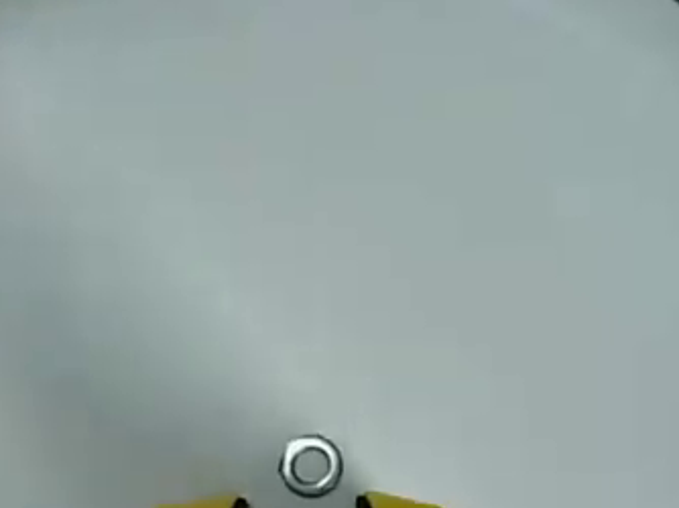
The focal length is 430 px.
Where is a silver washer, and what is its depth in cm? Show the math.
Pixel: (303, 446)
Edges: (279, 466), (342, 466)
Span in pixels = 342 - 279 = 63 px
True span ≈ 2.0 cm
Depth = focal length * true span / span in pixels = 430 * 2.0 / 63 = 13.7 cm
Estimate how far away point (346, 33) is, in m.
0.227
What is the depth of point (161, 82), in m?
0.210
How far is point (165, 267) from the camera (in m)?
0.161
